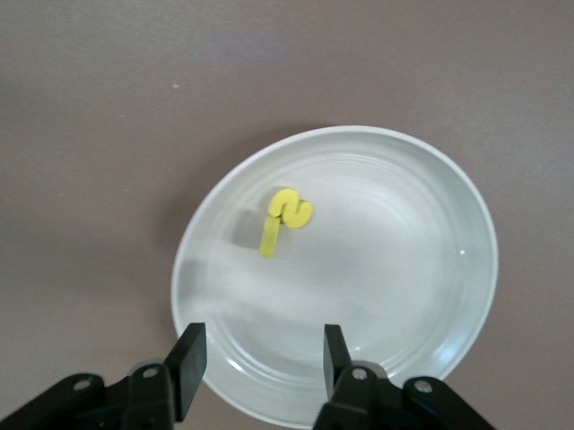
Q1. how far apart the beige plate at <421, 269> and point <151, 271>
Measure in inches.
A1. 6.9 in

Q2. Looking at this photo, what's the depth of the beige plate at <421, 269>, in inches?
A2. 9.2 in

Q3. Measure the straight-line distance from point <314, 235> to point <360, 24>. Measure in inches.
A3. 4.9 in

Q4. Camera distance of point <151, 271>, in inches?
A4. 8.4 in

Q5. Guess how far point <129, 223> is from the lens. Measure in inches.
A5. 8.0 in

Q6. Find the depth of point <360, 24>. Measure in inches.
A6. 7.6 in

